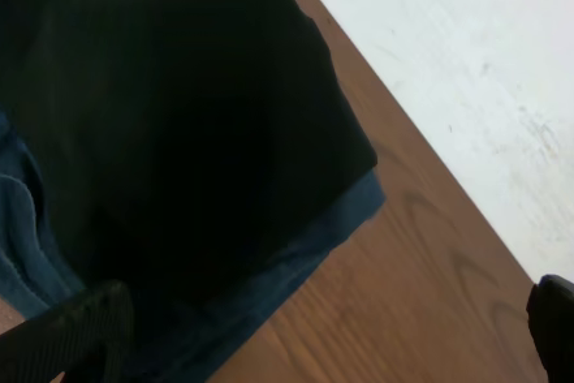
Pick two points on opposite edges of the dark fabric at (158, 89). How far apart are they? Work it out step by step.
True size ~ 17.9 cm
Opposite edges: (35, 155), (302, 13)
Apparent size = sqrt((302 - 35)**2 + (155 - 13)**2) = 302 px
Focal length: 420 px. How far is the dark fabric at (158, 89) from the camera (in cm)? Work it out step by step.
Distance from the camera = focal length * true size / apparent size = 420 * 17.9 / 302 = 24.9 cm
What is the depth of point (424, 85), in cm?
56.3
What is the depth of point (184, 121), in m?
0.253
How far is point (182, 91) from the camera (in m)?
0.254
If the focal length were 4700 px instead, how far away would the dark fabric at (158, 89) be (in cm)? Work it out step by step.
Distance from the camera = focal length * true size / apparent size = 4700 * 17.9 / 302 = 278.6 cm
